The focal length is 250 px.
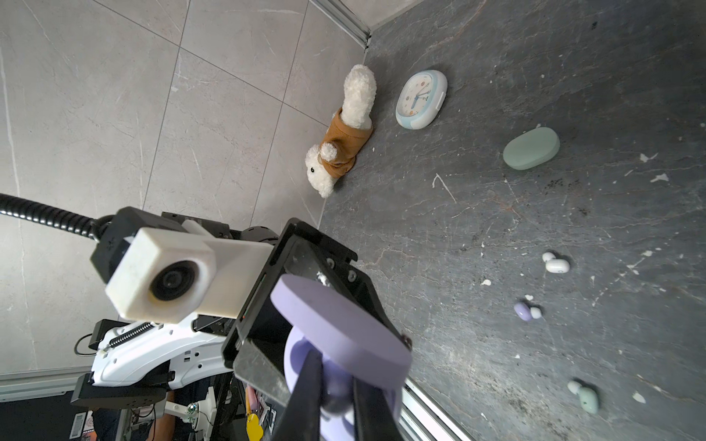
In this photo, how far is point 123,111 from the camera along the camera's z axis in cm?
52.9

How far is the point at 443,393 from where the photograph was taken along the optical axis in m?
0.377

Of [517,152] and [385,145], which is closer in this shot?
[517,152]

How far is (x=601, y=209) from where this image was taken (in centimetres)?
27.9

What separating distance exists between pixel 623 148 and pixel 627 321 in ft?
0.569

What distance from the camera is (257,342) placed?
0.483 ft

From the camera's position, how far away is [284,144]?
729 millimetres

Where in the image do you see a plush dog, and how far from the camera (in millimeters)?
(340,140), 587 millimeters

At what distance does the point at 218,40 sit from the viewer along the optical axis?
1.945 ft

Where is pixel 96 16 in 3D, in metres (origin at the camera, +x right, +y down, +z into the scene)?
(-0.469, -0.376, 0.482)

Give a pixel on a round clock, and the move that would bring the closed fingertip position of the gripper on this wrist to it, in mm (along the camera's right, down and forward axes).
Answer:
(420,99), offset (162, -273, 388)

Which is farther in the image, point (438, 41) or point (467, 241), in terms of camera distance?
point (438, 41)

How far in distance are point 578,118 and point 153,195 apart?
0.791m

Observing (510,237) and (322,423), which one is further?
(510,237)

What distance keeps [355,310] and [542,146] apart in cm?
35.9

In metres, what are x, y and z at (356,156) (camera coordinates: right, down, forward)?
(0.050, -0.164, 0.666)

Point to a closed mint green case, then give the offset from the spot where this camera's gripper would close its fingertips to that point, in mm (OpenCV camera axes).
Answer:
(530, 148), offset (254, -140, 230)

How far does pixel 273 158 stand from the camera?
2.356ft

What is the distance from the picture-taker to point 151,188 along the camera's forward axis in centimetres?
58.2

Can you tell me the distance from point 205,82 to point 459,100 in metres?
0.569
